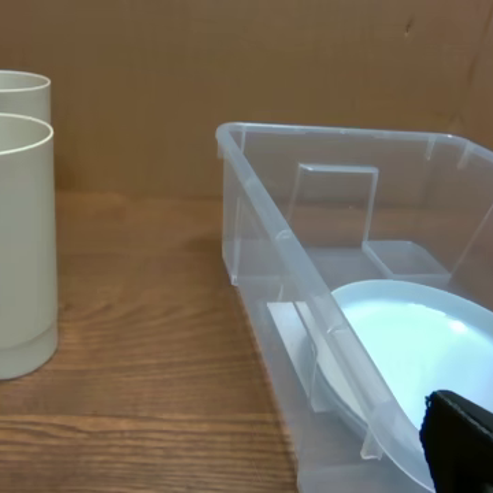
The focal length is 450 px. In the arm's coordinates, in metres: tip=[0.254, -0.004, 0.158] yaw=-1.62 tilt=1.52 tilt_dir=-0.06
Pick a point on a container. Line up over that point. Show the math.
Container: pixel (344, 134)
Going straight down, the gripper lands: below the image
Gap right in the image ≈ 0.144 m
Gap up in the image ≈ 0.387 m
Image right, in the arm's axes = (cos(yaw), sin(yaw)) = (cos(-1.62), sin(-1.62)) = (-0.049, -0.999)
Image up, in the arm's axes = (-sin(yaw), cos(yaw)) = (0.999, -0.049)
Move = gap right × image right + gap up × image up = 0.144 × (-0.049, -0.999) + 0.387 × (0.999, -0.049) = (0.380, -0.163) m
Target = tip + move = (0.254, -0.004) + (0.380, -0.163) = (0.634, -0.167) m
Distance to move = √(0.380² + (-0.163)²) = 0.413 m
Lined up before the move (within 0.02 m)? 0.413 ≥ 0.02, so no
